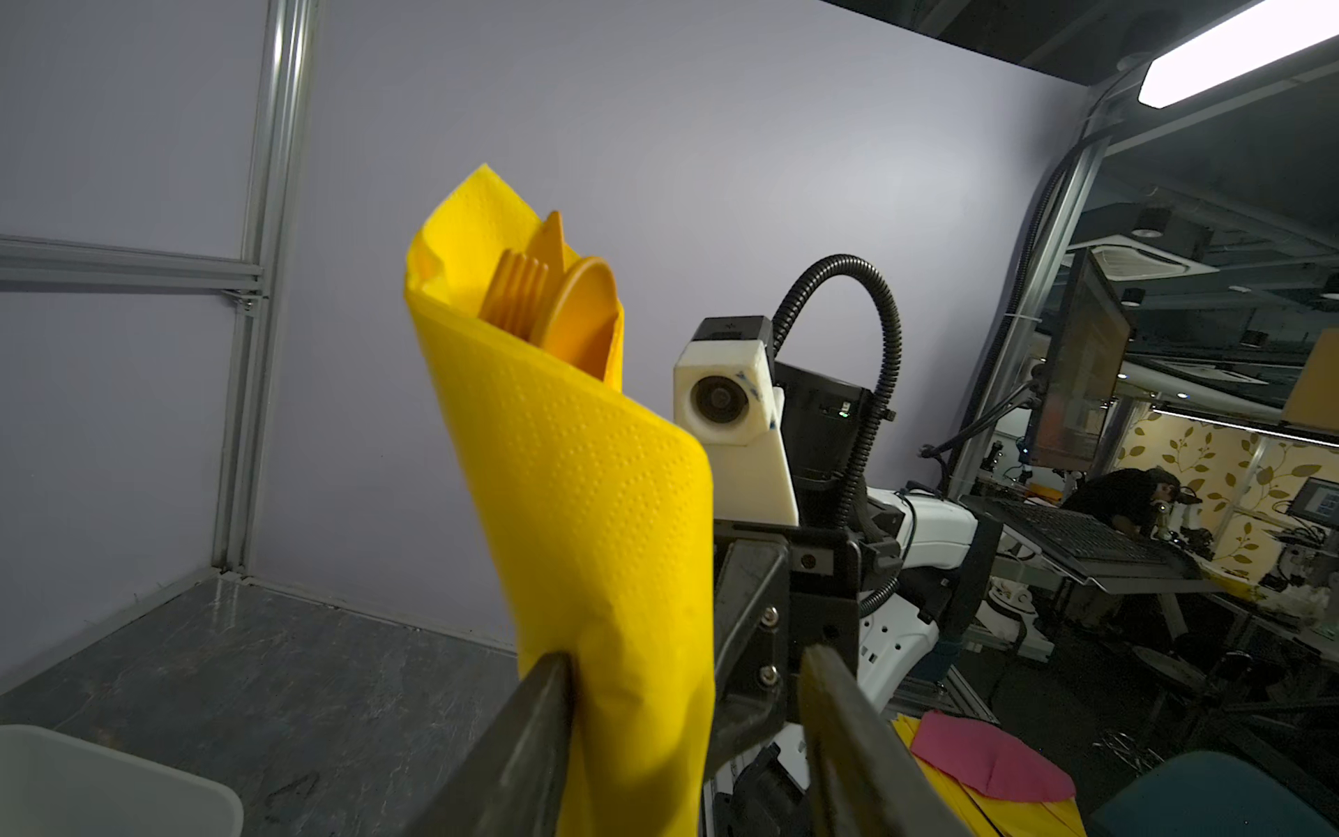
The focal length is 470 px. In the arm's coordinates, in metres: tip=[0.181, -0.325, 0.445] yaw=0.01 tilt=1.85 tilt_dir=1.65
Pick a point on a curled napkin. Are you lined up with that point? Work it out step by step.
Curled napkin: pixel (588, 478)
Where the gripper would land if lowered vertically: (674, 684)
Gap right in the image ≈ -0.024 m
Gap up in the image ≈ -0.010 m (measured in the arm's xy plane; from this camera angle, the point appears above the landing spot)
Image right, in the arm's axes = (cos(yaw), sin(yaw)) = (cos(0.01), sin(0.01)) = (1.000, 0.010)
Image up, in the arm's axes = (-sin(yaw), cos(yaw)) = (-0.010, 1.000)
Move = gap right × image right + gap up × image up = -0.024 × (1.000, 0.010) + (-0.010) × (-0.010, 1.000) = (-0.024, -0.010) m
Goal = tip + move = (0.181, -0.325) + (-0.024, -0.010) = (0.157, -0.335) m
Length of the move = √((-0.024)² + (-0.010)²) = 0.026 m
Lined up (within 0.02 m)? 0.026 ≥ 0.02, so no
